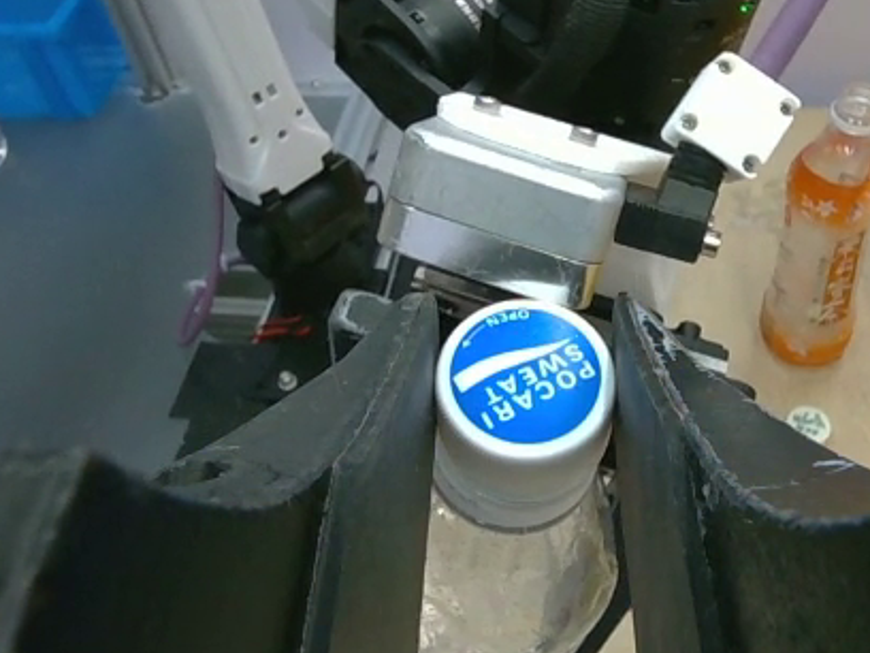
The bottle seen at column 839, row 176 is fixed in place. Closer to the camera or farther from it: which way does the cap seen at column 525, row 370 have to go to reach it?
(A) closer (B) farther
(B)
Going by the image alone, is the bottle on the right or the left of the cap seen at column 525, row 370?
(A) right (B) left
(A)
Is the bottle narrow enough to fit between fingers that open to 31 mm?
(A) No (B) Yes
(A)
To bring the bottle over to the cap seen at column 525, row 370, does the robot need to move it down or up in the image?
(A) down (B) up
(A)
